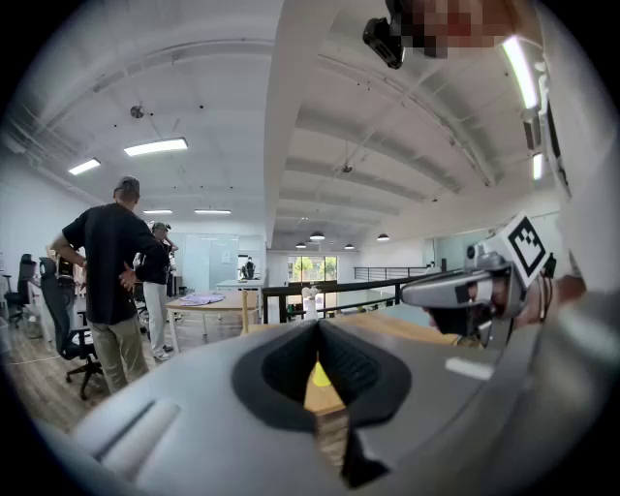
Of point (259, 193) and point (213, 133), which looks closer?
point (213, 133)

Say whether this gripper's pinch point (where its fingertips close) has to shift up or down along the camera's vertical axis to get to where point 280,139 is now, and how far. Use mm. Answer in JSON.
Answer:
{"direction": "up", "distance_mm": 880}

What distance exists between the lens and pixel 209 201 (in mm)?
4618

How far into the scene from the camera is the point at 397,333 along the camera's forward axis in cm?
78.8

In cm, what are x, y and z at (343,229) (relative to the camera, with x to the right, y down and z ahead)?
(148.4, -86.6, 703.0)

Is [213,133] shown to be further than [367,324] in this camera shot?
Yes

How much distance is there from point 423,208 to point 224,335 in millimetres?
7428

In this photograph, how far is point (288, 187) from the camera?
14.814 feet

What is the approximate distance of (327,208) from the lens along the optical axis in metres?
6.031

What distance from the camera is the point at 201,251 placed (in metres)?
4.679

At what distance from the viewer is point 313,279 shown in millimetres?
6389

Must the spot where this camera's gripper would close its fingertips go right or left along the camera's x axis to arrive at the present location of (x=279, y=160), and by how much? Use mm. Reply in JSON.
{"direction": "left", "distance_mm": 315}

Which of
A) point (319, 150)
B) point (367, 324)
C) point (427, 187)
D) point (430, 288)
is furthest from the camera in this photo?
point (427, 187)

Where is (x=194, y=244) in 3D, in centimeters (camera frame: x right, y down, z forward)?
(-444.0, -8.1, 459.8)

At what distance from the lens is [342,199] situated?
5.306 metres

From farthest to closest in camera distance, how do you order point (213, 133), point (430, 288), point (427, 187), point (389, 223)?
point (389, 223), point (427, 187), point (213, 133), point (430, 288)

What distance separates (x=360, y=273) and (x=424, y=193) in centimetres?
451.0

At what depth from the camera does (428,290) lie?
0.405 ft

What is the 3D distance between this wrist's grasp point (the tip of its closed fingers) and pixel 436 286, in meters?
0.118

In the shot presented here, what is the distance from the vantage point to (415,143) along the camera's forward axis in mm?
2351

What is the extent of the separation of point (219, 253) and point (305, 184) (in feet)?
12.993

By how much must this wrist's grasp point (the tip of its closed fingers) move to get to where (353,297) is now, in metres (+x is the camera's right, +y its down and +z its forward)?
(2.171, 2.734, 7.465)

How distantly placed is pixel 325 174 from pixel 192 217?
5.051 m

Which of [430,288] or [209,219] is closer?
[430,288]

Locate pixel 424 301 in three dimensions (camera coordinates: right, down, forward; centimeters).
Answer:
(11.5, 5.7, 12.4)

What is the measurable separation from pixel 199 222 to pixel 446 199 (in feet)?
30.773

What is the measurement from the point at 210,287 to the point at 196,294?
3781 millimetres
